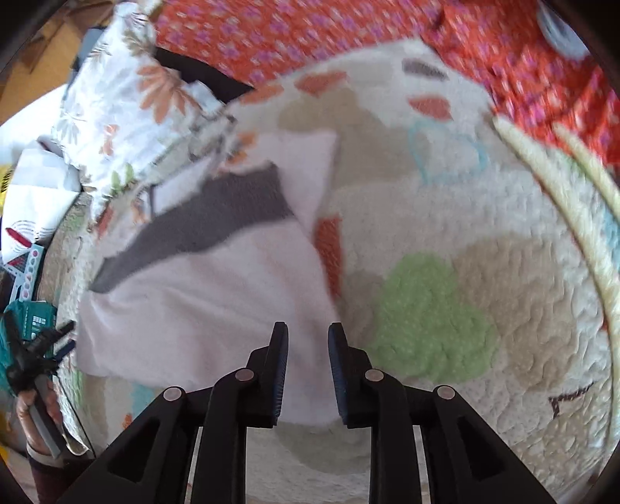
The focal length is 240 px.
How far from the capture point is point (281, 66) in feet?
1.197

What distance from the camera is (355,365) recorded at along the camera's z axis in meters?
0.083

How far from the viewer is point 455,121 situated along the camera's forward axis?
19.5 centimetres

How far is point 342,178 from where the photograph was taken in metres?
0.215

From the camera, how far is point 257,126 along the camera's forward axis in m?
0.293

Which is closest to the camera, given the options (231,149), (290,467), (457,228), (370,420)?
(370,420)

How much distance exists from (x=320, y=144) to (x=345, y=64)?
9.00 inches

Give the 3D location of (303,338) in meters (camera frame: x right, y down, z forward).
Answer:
(-0.002, 0.044, 0.143)

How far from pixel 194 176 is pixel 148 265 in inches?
5.79

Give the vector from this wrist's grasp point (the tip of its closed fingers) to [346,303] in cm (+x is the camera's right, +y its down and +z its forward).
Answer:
(2.7, -1.1, 3.7)

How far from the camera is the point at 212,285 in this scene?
0.184 m

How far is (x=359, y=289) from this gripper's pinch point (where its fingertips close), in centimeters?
5.7

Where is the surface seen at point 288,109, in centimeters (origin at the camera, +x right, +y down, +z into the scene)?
(-2.6, -22.5, 28.6)

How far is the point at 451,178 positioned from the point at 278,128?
220 millimetres

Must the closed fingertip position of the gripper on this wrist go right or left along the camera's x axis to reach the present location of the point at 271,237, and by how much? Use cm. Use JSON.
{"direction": "left", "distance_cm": 2.7}

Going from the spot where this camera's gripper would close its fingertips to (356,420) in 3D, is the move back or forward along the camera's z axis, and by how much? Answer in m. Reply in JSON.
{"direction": "back", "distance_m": 0.066}

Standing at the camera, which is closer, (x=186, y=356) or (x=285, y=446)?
(x=285, y=446)

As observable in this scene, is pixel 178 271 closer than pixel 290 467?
No

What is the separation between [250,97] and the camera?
1.153 feet

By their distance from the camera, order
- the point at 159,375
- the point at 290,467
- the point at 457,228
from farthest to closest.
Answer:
the point at 159,375 → the point at 457,228 → the point at 290,467

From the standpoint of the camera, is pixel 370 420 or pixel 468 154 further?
pixel 468 154

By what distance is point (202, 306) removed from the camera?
0.187 meters

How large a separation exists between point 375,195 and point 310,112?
166mm

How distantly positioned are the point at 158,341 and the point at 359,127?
1.026 ft

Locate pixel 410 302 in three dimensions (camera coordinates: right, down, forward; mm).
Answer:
(71, 24, 151)

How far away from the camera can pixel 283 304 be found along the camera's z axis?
0.523ft

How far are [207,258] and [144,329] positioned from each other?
0.120 metres
